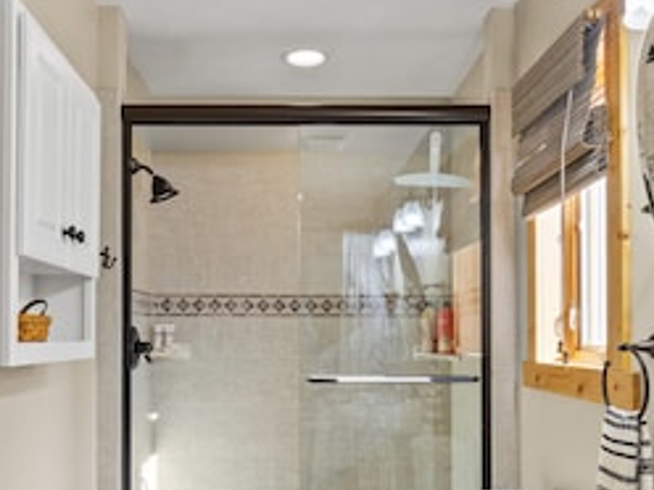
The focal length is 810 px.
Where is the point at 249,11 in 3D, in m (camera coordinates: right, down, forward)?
(-0.29, -0.83, 3.04)

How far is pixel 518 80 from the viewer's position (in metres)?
2.95

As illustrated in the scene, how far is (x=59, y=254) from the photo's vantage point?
6.27ft

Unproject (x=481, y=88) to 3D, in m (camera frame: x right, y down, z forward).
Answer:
(0.61, -0.61, 3.36)

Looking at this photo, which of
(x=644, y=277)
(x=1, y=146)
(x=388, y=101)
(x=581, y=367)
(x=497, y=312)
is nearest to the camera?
(x=1, y=146)

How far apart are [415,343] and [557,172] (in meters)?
1.03

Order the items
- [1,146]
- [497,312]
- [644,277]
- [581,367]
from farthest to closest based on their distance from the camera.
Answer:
[497,312]
[581,367]
[644,277]
[1,146]

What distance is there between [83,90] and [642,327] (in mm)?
1540

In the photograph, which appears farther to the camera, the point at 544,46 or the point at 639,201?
the point at 544,46

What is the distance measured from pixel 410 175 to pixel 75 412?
160 cm

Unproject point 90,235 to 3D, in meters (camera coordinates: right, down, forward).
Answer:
(-0.65, -0.02, 2.22)

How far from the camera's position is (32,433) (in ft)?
7.08

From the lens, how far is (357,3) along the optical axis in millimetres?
2987

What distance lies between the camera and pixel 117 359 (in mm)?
2921

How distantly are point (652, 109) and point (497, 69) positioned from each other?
4.54 feet

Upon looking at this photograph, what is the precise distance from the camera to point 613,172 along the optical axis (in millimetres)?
2087

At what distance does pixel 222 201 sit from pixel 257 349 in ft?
2.19

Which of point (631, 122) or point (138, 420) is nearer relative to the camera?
point (631, 122)

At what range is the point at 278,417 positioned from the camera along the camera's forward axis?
3510mm

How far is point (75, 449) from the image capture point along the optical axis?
2.59 m

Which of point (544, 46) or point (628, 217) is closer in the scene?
point (628, 217)

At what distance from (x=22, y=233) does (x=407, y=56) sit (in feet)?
7.18

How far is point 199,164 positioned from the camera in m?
3.52
